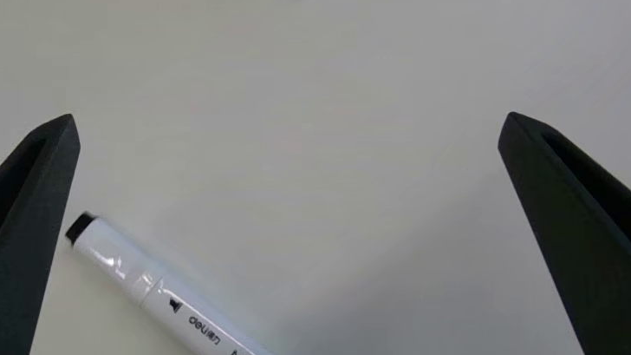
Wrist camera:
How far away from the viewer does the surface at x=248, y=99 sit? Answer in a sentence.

The surface at x=248, y=99 lies at roughly 21.3 cm from the camera.

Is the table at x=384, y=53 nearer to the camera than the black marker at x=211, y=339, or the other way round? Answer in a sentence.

The nearer to the camera, of the black marker at x=211, y=339 and the table at x=384, y=53, is the black marker.

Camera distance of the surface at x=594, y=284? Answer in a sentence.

The distance between the lens and the surface at x=594, y=284 is 9.4 cm.

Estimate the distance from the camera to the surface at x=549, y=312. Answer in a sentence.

The estimated depth of the surface at x=549, y=312 from the camera is 20.3 cm.

